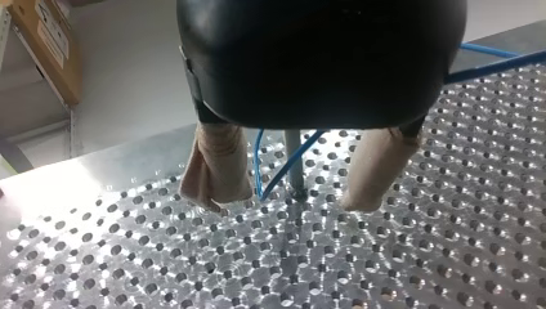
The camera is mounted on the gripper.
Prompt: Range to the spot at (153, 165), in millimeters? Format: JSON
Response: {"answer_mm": 338}

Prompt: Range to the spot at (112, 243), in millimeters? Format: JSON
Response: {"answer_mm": 287}

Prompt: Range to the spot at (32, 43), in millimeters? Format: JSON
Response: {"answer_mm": 1279}

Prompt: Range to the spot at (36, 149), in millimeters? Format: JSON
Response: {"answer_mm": 1398}

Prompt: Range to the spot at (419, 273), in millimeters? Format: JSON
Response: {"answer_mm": 251}

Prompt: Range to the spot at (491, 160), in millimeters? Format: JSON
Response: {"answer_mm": 307}

